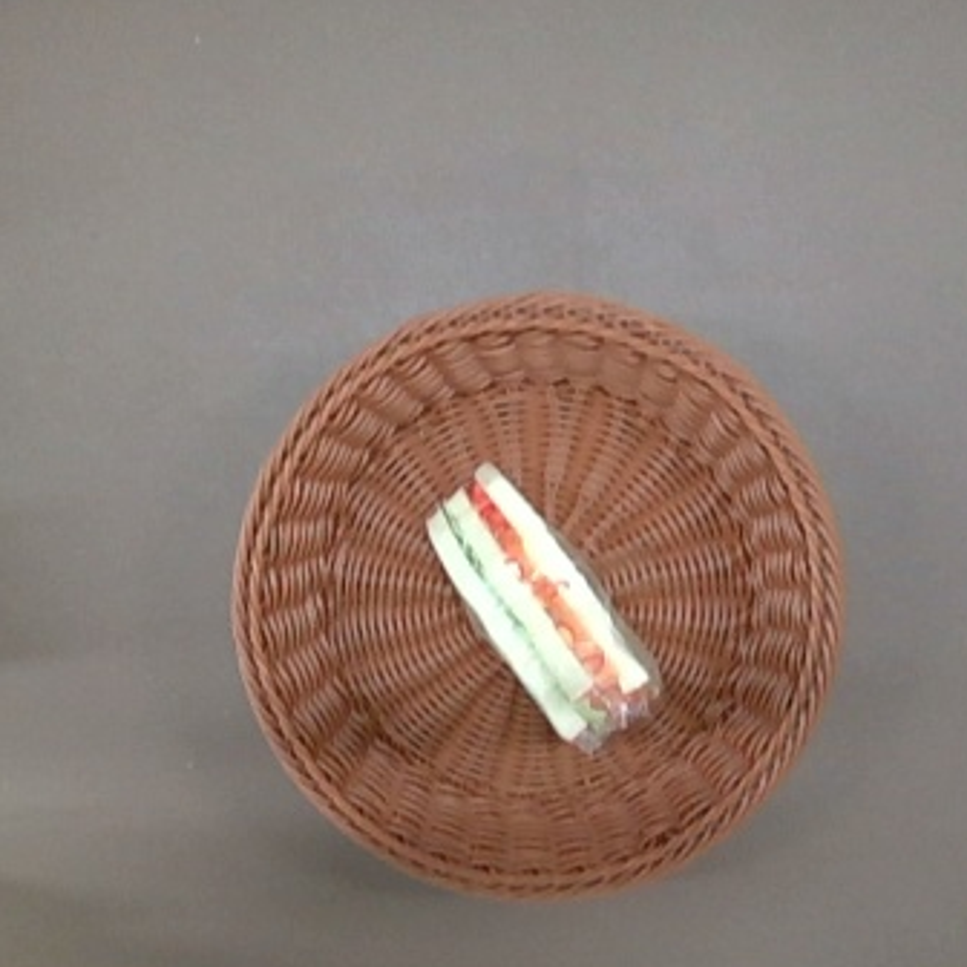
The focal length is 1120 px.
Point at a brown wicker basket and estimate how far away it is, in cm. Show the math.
Location: (625, 427)
Edges: (277, 451), (801, 742)
Size in pixels = √((801 - 277)² + (742 - 451)²) = 599 px
Actual size ≈ 28.8 cm
Distance from the camera = focal length · actual size / size in pixels = 1120 · 28.8 / 599 = 53.8 cm
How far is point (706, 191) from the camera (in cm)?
55.7
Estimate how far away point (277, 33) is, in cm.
55.1
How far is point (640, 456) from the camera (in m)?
0.564
